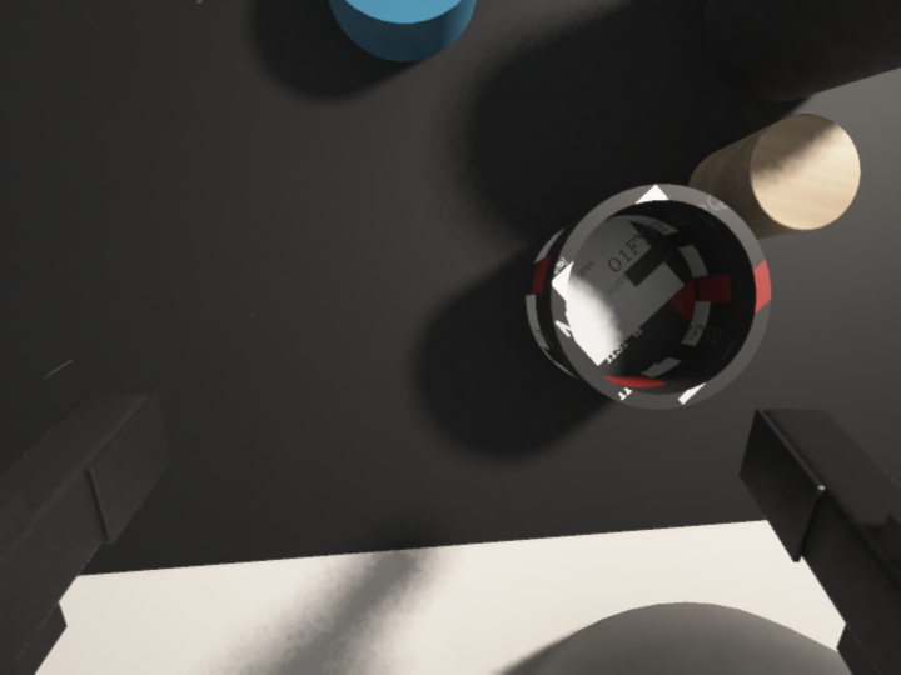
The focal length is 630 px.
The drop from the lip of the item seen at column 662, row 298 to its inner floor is 3.0 cm.
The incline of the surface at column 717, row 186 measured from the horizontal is 90 degrees.
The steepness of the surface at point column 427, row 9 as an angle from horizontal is 0 degrees.
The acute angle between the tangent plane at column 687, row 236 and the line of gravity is 2 degrees.
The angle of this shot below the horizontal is 85 degrees.
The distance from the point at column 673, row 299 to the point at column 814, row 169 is 4.8 cm.
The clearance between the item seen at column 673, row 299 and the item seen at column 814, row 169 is 0.7 cm.
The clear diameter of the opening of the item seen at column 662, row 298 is 4.7 cm.
